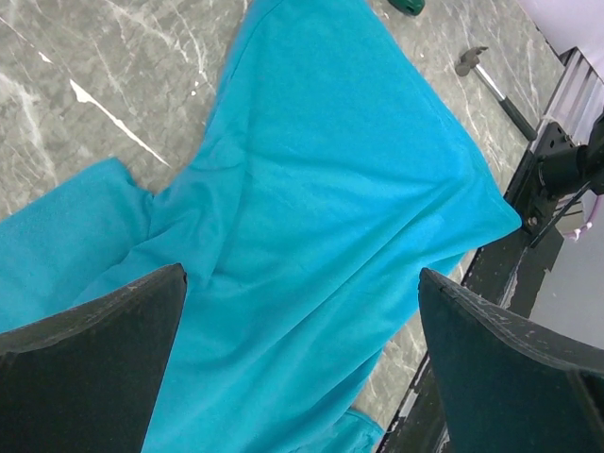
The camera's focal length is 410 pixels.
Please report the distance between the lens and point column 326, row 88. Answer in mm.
444 mm

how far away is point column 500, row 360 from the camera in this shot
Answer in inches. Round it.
3 in

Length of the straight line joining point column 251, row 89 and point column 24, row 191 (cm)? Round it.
20 cm

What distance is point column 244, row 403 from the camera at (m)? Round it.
0.34 m

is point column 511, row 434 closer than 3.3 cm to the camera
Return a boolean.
false

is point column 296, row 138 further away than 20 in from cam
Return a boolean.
false

